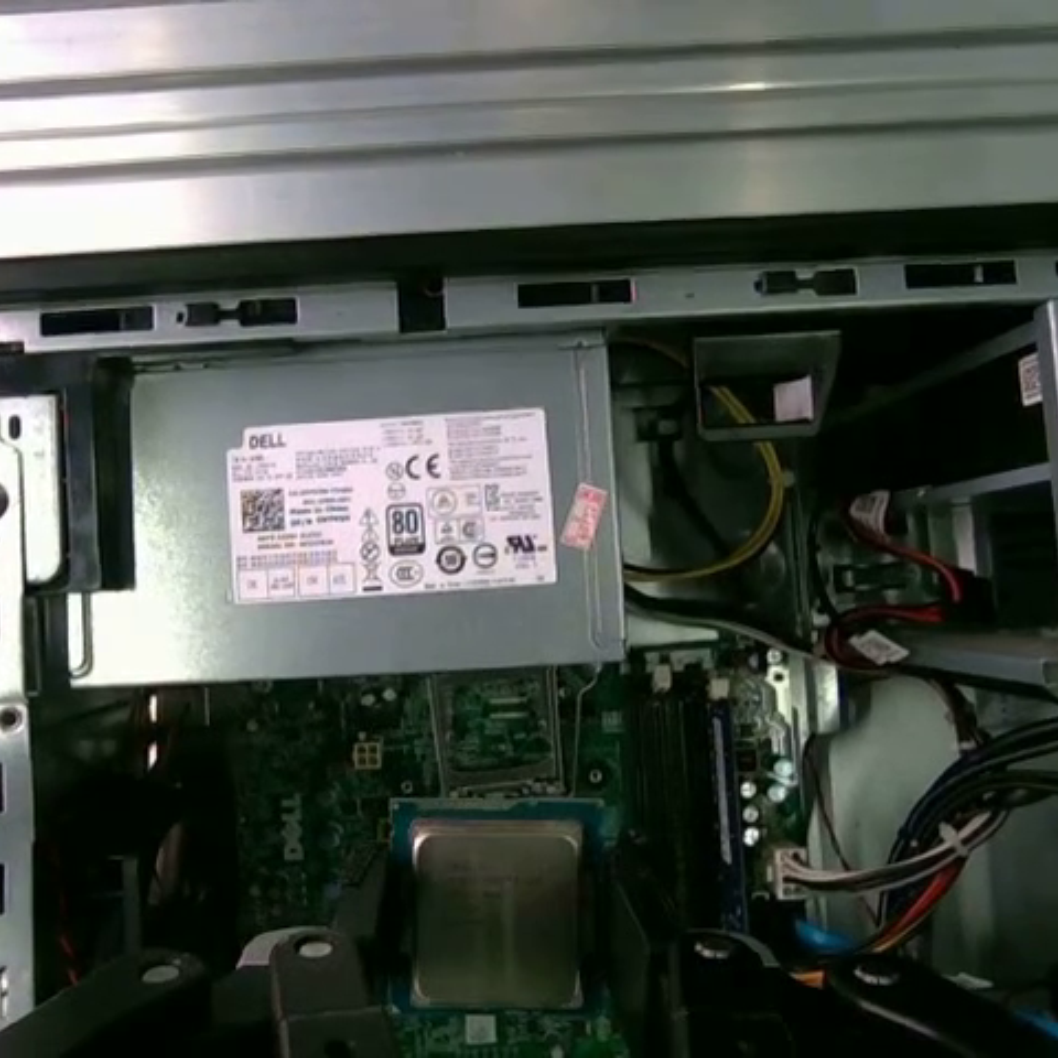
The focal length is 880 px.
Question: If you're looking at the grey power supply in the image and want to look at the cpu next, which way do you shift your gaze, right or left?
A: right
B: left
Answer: A: right

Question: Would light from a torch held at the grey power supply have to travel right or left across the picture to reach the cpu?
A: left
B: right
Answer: B: right

